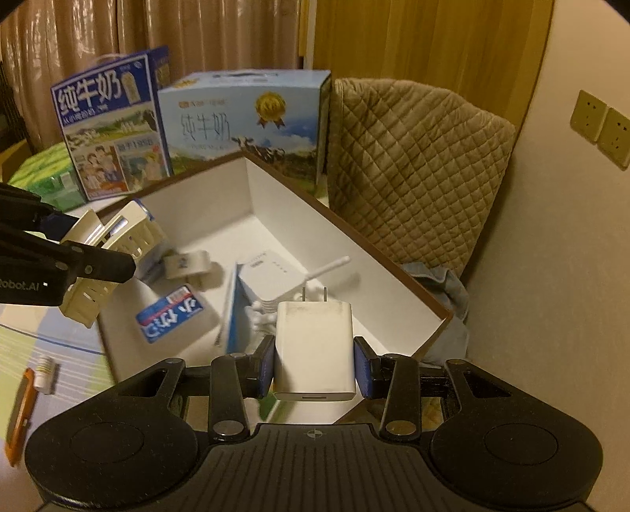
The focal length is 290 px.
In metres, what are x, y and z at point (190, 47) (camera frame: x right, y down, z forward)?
(-0.566, -1.053, 0.983)

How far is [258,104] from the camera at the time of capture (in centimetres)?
38.1

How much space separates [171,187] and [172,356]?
21.4 centimetres

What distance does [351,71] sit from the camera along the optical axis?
1.521 ft

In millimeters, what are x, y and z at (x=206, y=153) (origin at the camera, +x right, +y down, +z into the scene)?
(-182, -207, 456)

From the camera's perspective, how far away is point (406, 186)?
0.593m

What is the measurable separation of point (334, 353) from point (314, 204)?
0.692 ft

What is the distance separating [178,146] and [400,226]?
503mm

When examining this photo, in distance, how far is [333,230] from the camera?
29.9 centimetres

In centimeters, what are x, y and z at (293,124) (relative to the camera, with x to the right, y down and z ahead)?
(-2.7, -22.2, 40.2)

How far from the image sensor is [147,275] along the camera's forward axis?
1.095 feet

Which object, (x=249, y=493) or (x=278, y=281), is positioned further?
(x=278, y=281)

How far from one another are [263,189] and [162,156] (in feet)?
0.795

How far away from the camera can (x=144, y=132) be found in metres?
0.416

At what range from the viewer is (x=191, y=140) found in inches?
17.22

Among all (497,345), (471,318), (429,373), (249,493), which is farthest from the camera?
(471,318)

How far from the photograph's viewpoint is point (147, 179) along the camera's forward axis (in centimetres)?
49.1

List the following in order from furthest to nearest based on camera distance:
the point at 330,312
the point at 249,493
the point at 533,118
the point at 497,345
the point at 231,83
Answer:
1. the point at 497,345
2. the point at 533,118
3. the point at 231,83
4. the point at 330,312
5. the point at 249,493

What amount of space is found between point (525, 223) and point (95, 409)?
0.788 m

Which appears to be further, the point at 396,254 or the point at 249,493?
the point at 396,254

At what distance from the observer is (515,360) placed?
58.5cm

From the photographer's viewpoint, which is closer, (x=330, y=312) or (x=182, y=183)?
(x=330, y=312)

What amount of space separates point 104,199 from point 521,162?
96.9 cm
